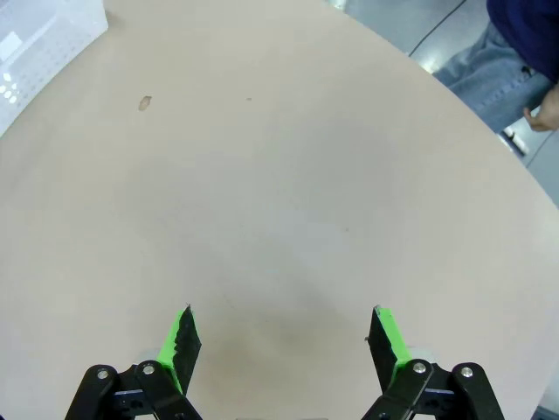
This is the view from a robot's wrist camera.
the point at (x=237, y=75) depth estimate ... 277 millimeters
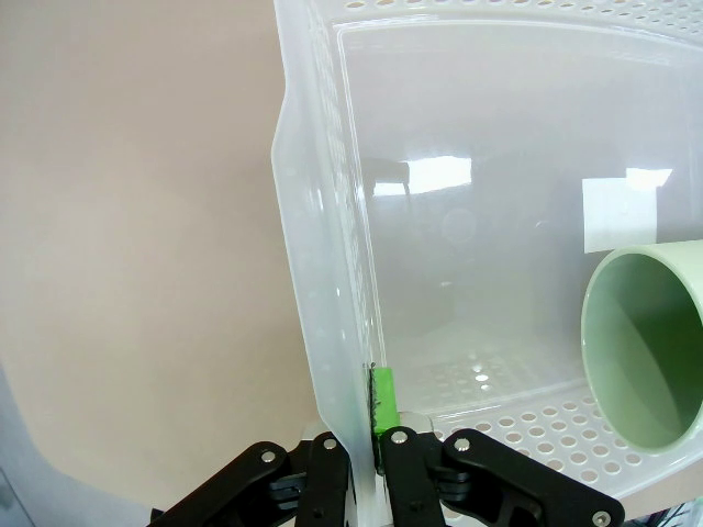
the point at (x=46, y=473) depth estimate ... 347 millimeters
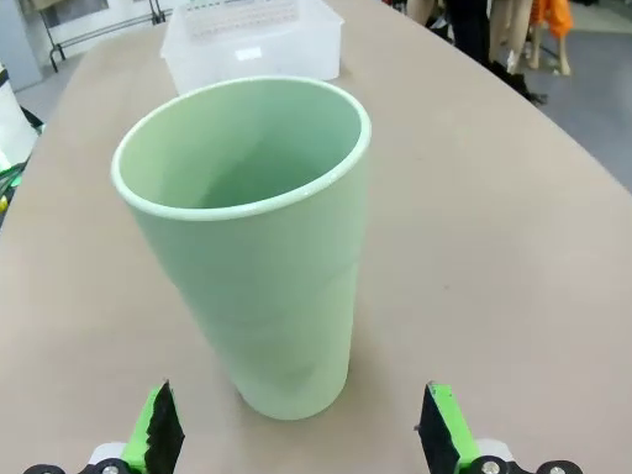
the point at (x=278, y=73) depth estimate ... 499 millimeters
